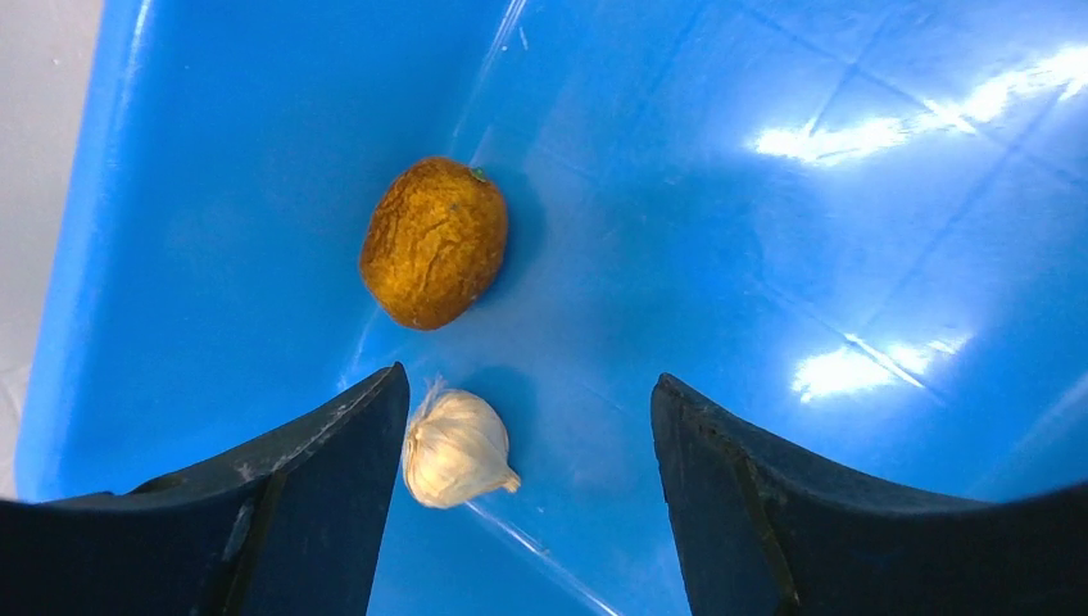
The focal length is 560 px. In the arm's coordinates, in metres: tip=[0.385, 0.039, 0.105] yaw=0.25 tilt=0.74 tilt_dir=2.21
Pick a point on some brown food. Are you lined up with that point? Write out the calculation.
Brown food: pixel (436, 234)
Spot straight below the gripper: (599, 318)
Gap right in the picture ≈ -0.051 m
Gap up in the picture ≈ 0.037 m
Picture right, in the arm's axes = (cos(yaw), sin(yaw)) = (cos(0.25), sin(0.25)) = (0.969, 0.247)
Picture up, in the arm's axes = (-sin(yaw), cos(yaw)) = (-0.247, 0.969)
Move = gap right · picture right + gap up · picture up = -0.051 · (0.969, 0.247) + 0.037 · (-0.247, 0.969) = (-0.059, 0.023) m
New position = tip + move = (0.385, 0.039) + (-0.059, 0.023) = (0.326, 0.062) m
Length of the move = √((-0.059)² + 0.023²) = 0.063 m
Lined up (within 0.02 m)? 0.063 ≥ 0.02, so no
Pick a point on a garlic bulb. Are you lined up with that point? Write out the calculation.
Garlic bulb: pixel (454, 452)
Spot straight below the gripper: (599, 318)
Gap right in the picture ≈ -0.048 m
Gap up in the picture ≈ -0.050 m
Picture right, in the arm's axes = (cos(yaw), sin(yaw)) = (cos(0.25), sin(0.25)) = (0.969, 0.247)
Picture up, in the arm's axes = (-sin(yaw), cos(yaw)) = (-0.247, 0.969)
Move = gap right · picture right + gap up · picture up = -0.048 · (0.969, 0.247) + (-0.050) · (-0.247, 0.969) = (-0.034, -0.060) m
New position = tip + move = (0.385, 0.039) + (-0.034, -0.060) = (0.351, -0.021) m
Length of the move = √((-0.034)² + (-0.060)²) = 0.069 m
Lined up (within 0.02 m)? 0.069 ≥ 0.02, so no
